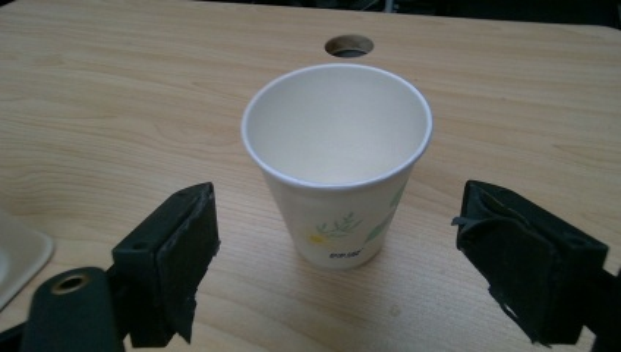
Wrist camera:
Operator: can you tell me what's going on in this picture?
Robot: a white paper cup with a small plant design stands on a light wood table between two black gripper fingers.
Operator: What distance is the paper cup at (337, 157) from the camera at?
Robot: Around 166 millimetres
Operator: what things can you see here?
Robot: a paper cup, a wooden table, black gripper fingers, part of a white object at the left edge
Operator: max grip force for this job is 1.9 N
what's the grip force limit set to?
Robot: 1.9 N
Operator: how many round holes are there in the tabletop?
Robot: just one
